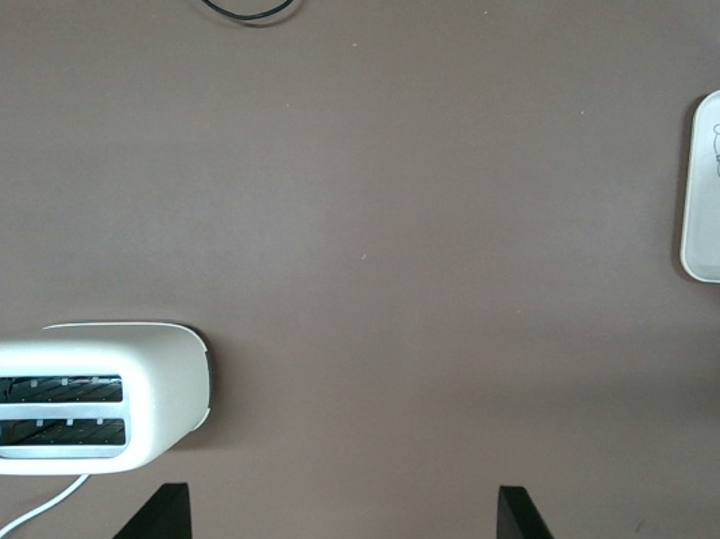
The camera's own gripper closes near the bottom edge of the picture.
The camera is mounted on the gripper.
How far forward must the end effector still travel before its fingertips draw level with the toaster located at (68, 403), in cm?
About 32.7 cm along the axis.

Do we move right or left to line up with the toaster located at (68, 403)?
My answer: left.

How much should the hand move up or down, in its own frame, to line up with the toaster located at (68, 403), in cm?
The gripper should go 4.7 cm down.

